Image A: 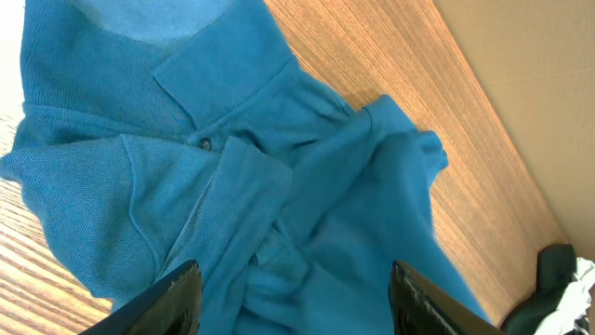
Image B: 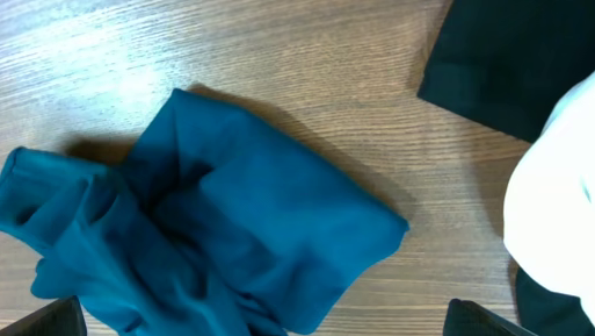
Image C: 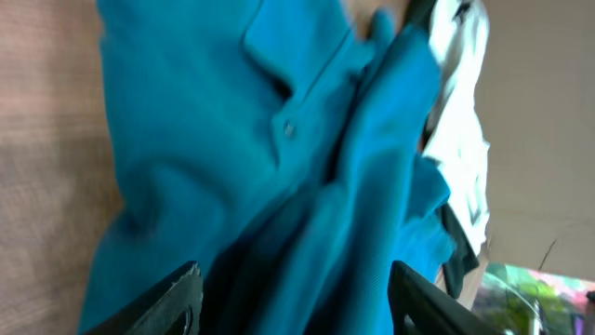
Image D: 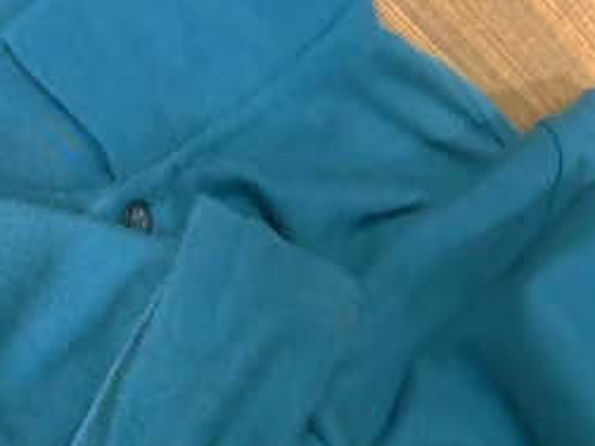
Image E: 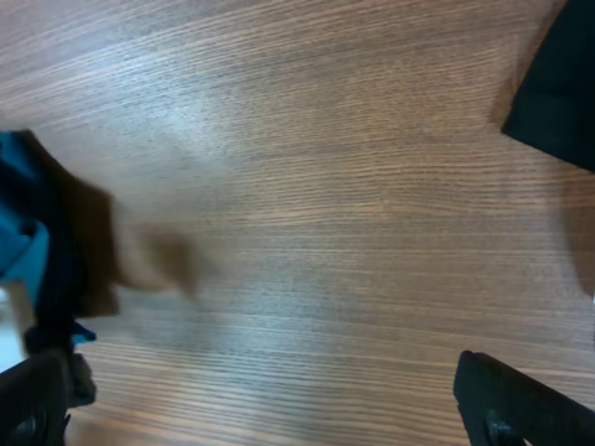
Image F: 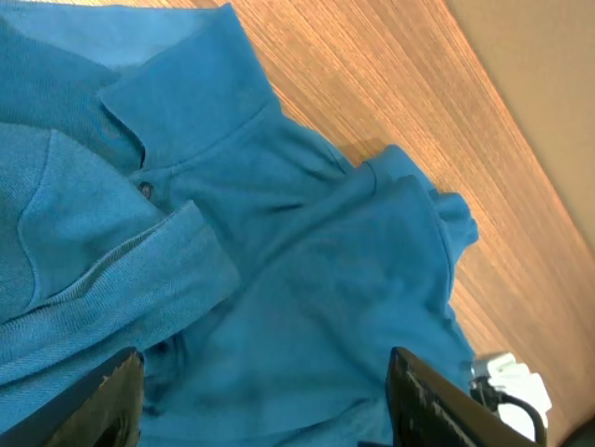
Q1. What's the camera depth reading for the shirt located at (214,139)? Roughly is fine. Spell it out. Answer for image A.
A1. Twenty-six centimetres

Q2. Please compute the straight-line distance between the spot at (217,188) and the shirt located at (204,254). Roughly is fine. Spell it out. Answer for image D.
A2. Four centimetres

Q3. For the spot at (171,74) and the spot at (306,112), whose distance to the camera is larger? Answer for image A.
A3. The spot at (306,112)

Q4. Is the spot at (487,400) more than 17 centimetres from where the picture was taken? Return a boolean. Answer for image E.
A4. False

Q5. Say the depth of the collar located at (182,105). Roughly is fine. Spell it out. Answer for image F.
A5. Twenty-seven centimetres

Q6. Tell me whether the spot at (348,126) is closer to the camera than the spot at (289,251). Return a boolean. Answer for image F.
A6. False

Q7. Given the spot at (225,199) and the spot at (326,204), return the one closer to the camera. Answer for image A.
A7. The spot at (225,199)

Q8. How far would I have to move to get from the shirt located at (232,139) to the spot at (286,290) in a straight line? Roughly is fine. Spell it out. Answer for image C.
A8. Eight centimetres

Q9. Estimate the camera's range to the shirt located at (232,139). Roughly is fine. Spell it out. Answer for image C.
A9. Fifteen centimetres

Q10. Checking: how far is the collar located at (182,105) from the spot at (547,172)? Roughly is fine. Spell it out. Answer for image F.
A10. Fifty-two centimetres

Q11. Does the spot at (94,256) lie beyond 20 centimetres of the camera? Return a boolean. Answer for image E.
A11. True

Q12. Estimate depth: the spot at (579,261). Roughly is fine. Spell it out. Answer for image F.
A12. Sixty-three centimetres

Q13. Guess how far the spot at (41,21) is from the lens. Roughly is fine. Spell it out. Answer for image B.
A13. Twenty-eight centimetres

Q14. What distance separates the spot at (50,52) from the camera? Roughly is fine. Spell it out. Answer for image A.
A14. Twenty centimetres

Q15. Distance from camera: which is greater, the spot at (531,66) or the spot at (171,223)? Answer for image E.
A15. The spot at (171,223)

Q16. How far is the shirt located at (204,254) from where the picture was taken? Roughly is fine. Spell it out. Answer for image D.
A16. Twenty-four centimetres

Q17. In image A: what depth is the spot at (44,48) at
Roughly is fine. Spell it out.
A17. Twenty centimetres

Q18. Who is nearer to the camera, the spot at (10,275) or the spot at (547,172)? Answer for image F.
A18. The spot at (10,275)

